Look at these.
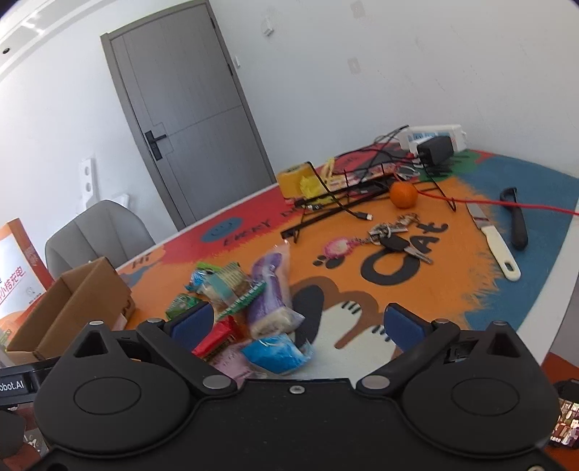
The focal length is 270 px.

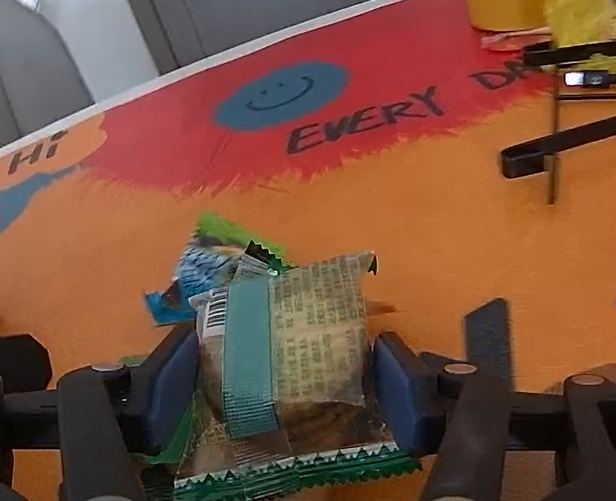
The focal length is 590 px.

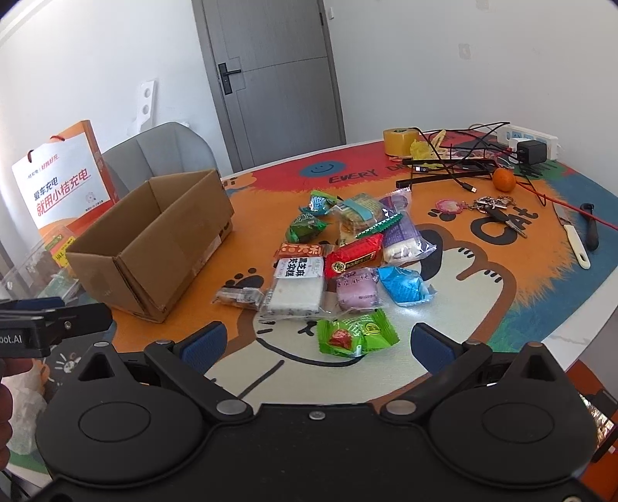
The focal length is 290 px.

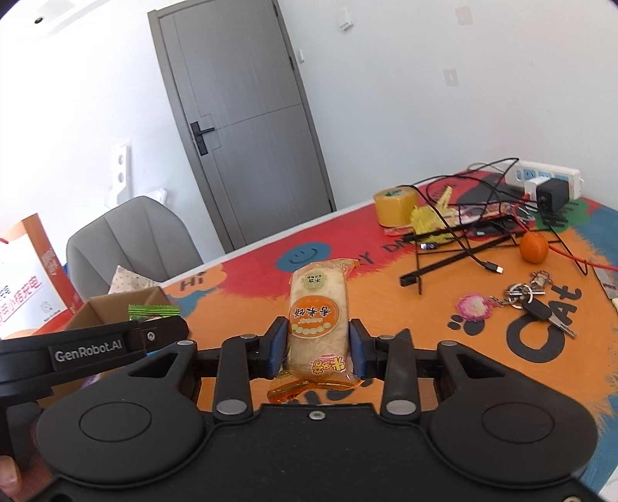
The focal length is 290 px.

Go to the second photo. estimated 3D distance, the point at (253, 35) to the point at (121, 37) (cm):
44
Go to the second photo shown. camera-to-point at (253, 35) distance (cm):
187
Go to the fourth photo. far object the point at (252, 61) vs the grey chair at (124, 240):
point at (252, 61)
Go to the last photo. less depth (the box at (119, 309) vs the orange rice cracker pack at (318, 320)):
orange rice cracker pack
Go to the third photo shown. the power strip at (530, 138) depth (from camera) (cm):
47
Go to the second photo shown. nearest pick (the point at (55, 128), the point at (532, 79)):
point at (532, 79)
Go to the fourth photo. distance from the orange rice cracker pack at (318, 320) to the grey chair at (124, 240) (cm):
100
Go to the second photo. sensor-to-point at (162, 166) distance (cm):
37
